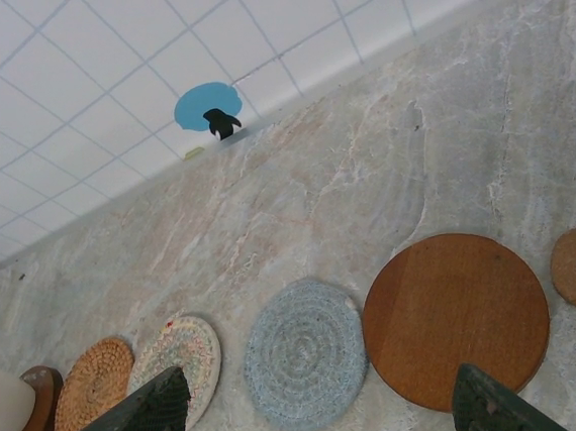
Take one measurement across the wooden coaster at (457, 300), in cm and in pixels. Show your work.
Actual size ~ 10.7 cm
Opposite edges: (366, 347), (542, 292)
Apparent size = sqrt((542 - 366)**2 + (347 - 292)**2) = 184 px
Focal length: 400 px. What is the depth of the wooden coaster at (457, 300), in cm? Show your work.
Distance = focal length * actual size / apparent size = 400 * 10.7 / 184 = 23.3 cm
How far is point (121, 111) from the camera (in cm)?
47.2
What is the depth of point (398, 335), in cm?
24.7
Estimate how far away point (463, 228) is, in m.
0.269
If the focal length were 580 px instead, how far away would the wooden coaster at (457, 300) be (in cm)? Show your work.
Distance = focal length * actual size / apparent size = 580 * 10.7 / 184 = 33.7 cm
